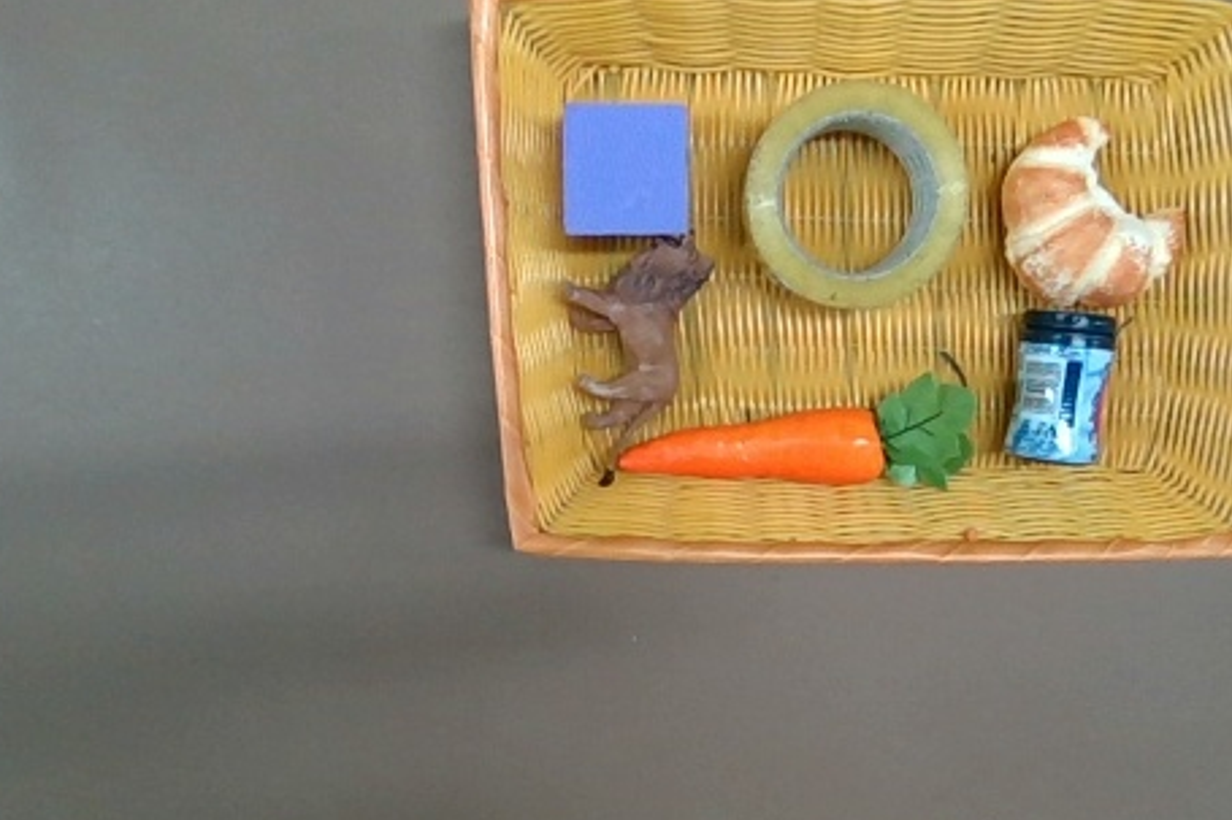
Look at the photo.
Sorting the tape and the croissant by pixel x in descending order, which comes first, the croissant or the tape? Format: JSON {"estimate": "the croissant"}
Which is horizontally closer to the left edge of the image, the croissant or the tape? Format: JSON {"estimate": "the tape"}
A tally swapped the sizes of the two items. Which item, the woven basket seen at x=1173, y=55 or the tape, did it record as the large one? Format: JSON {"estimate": "the tape"}
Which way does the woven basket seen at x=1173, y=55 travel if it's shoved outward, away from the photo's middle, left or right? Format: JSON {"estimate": "right"}
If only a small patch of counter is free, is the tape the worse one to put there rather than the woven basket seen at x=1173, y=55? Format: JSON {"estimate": "no"}
